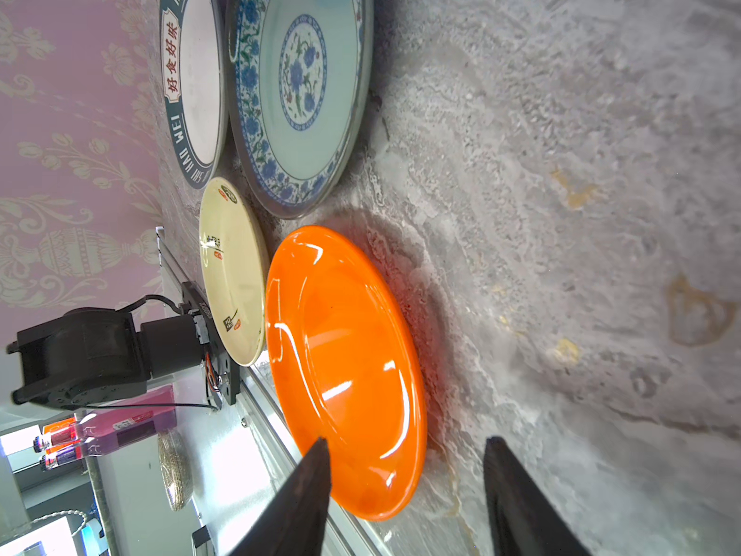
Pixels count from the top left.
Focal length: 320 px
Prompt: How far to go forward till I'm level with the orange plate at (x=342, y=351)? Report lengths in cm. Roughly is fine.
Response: 9

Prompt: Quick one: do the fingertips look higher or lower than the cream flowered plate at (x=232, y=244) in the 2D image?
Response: lower

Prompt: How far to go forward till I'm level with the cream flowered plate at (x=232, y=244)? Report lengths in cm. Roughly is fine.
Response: 22

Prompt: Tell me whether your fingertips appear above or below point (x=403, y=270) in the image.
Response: below

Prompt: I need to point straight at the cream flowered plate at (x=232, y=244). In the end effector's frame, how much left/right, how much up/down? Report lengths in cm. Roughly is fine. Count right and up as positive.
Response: -16, -2

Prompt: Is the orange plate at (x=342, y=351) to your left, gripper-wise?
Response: yes

